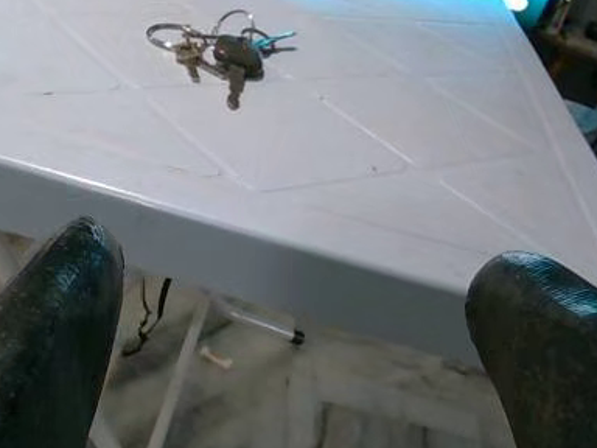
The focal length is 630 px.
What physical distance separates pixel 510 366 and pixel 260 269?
0.180 m

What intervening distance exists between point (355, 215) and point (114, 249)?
0.194 metres

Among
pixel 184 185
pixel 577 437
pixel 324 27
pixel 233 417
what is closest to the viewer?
pixel 577 437

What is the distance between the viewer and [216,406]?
1035mm

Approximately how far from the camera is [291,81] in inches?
15.12

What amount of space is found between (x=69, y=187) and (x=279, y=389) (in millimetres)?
899

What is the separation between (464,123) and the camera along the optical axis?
1.318 feet

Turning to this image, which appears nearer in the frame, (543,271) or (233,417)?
(543,271)

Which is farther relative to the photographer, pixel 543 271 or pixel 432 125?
pixel 432 125

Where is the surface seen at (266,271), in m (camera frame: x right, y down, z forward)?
(-0.014, 0.020, 0.266)

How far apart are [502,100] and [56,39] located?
299 millimetres

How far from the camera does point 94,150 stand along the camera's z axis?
276 mm

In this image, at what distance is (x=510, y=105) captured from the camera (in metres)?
0.451

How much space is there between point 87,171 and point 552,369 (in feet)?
0.722

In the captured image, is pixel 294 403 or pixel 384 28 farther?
pixel 294 403

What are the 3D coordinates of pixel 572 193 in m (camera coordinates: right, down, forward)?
(0.150, -0.016, 0.361)

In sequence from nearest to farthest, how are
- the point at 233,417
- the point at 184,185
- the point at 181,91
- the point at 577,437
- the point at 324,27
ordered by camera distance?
1. the point at 577,437
2. the point at 184,185
3. the point at 181,91
4. the point at 324,27
5. the point at 233,417

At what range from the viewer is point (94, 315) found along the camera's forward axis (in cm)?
8.2

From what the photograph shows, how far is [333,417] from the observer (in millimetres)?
1084

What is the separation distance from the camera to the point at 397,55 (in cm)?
47.3

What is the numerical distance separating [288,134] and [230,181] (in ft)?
0.201

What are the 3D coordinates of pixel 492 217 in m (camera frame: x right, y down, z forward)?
(0.093, -0.003, 0.313)

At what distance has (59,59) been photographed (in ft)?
1.101
